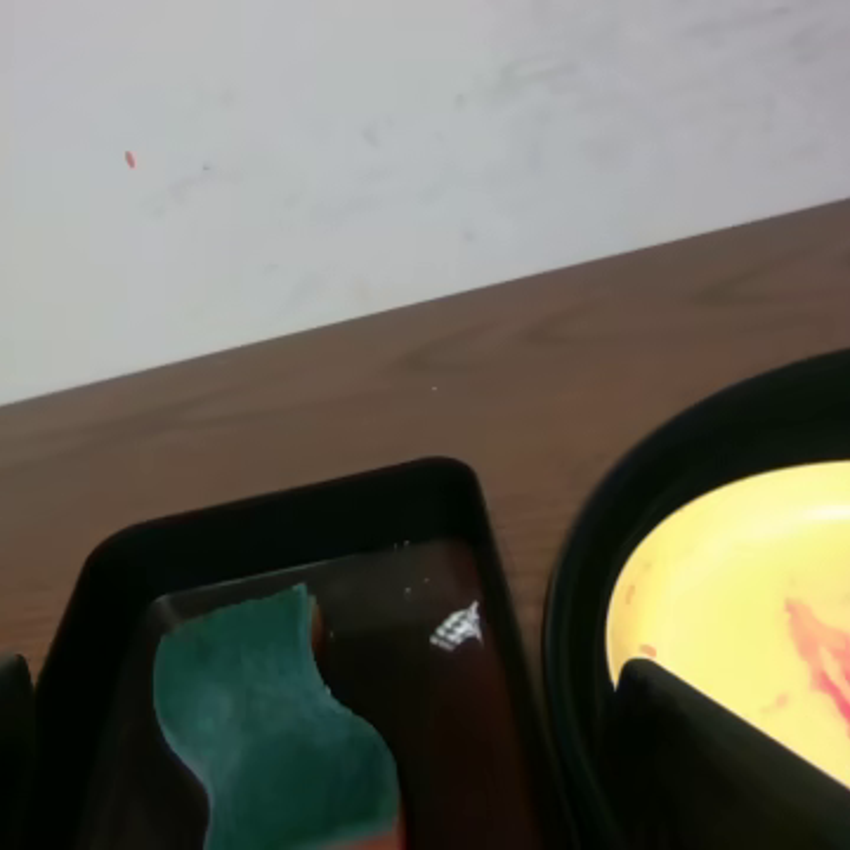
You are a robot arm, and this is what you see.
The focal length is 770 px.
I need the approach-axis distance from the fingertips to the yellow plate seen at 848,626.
Estimated 13.6 centimeters.
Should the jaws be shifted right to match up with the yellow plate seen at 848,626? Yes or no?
yes
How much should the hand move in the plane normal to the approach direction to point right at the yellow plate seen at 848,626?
The gripper should go 18.3 centimeters to the right and 10.6 centimeters down.
